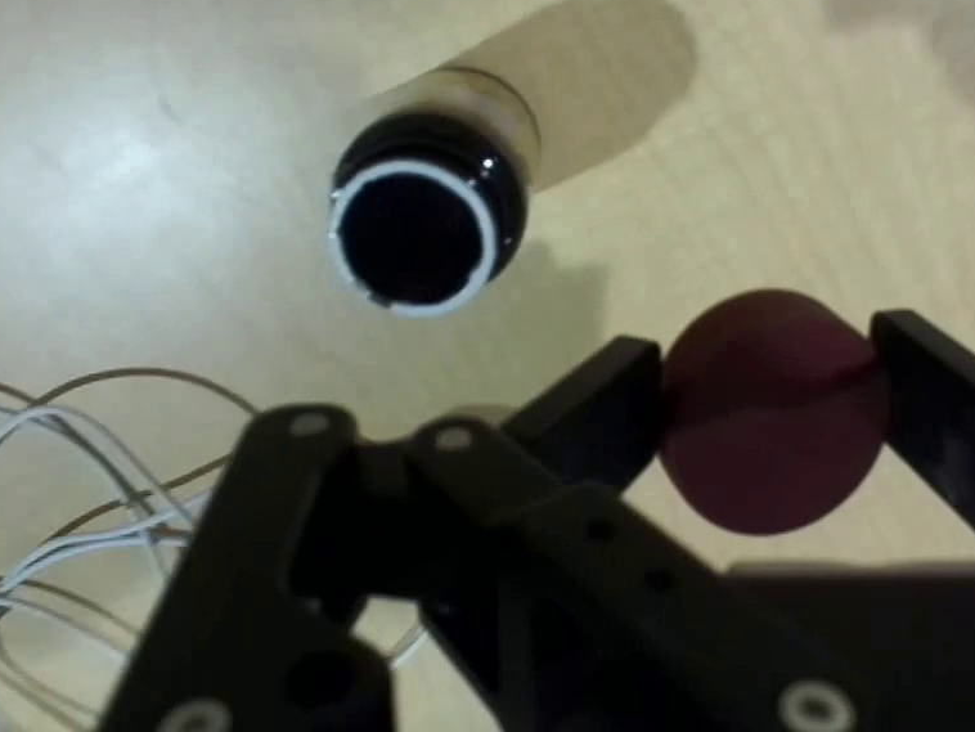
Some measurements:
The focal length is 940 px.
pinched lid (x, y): (x=772, y=449)
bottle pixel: (x=464, y=147)
